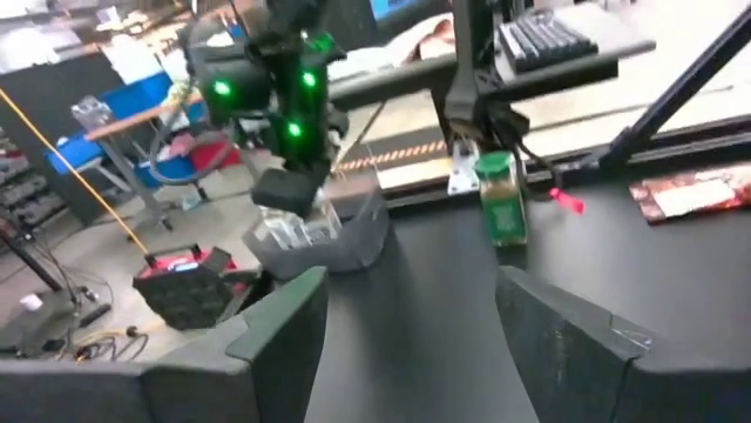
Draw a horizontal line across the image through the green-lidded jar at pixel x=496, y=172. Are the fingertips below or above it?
below
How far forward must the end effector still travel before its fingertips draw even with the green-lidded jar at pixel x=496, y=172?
308 mm
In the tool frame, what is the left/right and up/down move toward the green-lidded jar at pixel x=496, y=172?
117 mm to the right and 42 mm down
